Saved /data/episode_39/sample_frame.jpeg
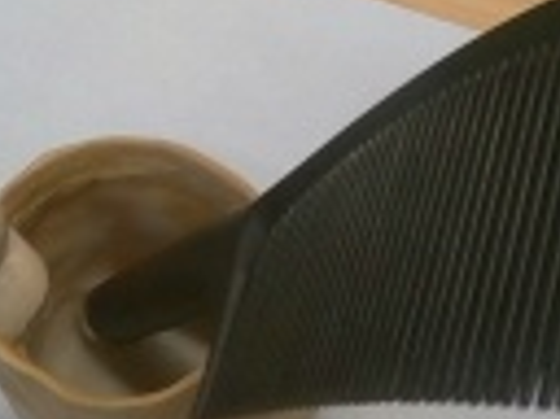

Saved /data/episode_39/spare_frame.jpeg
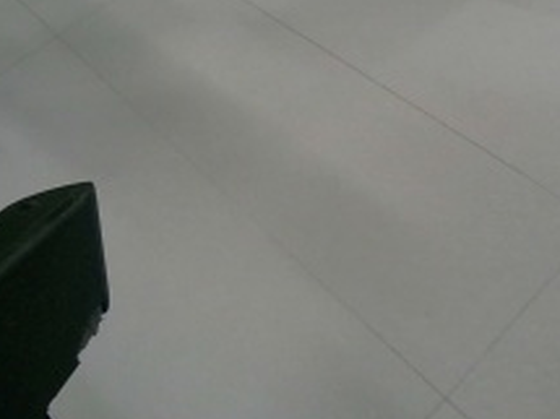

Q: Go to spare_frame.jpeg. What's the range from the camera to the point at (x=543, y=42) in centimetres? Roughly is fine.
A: 26
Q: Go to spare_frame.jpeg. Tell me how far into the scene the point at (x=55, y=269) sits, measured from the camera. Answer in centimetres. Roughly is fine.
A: 8
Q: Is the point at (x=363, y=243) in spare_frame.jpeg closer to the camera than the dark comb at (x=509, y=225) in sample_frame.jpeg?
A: nope
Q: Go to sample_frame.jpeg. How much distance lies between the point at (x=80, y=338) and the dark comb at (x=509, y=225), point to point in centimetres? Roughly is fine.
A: 18
